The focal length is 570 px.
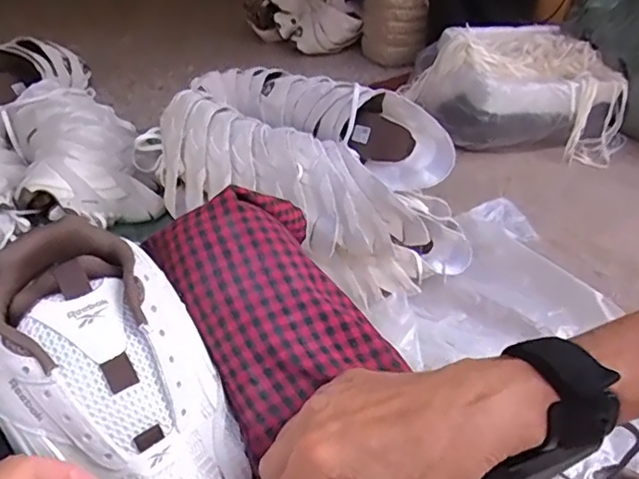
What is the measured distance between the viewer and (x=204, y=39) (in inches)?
64.09

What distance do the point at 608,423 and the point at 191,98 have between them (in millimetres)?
730

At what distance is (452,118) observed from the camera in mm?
1183

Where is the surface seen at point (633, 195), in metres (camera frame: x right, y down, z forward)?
(0.673, -0.094, 1.245)

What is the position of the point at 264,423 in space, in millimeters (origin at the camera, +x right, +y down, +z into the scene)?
(-33, 112, 346)

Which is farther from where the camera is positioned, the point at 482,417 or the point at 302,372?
the point at 302,372

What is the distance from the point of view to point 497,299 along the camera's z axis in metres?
0.953

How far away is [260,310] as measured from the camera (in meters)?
0.359

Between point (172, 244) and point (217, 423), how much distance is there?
12.4cm

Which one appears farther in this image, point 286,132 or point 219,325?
point 286,132

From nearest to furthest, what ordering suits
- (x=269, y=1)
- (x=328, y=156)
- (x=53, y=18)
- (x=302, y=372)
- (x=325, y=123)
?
(x=302, y=372), (x=328, y=156), (x=325, y=123), (x=269, y=1), (x=53, y=18)

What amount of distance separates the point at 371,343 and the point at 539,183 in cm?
98.0

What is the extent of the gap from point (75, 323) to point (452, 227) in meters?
0.740

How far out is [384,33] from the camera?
4.787 feet

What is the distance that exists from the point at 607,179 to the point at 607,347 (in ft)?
3.634

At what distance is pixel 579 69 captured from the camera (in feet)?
4.159

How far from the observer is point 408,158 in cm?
92.0

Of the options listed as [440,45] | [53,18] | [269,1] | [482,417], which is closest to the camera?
[482,417]

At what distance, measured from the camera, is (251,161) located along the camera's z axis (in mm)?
807

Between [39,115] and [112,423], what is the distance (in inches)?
35.28

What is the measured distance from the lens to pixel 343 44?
61.49 inches

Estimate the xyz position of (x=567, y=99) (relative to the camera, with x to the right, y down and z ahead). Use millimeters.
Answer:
(521, -295, 1219)
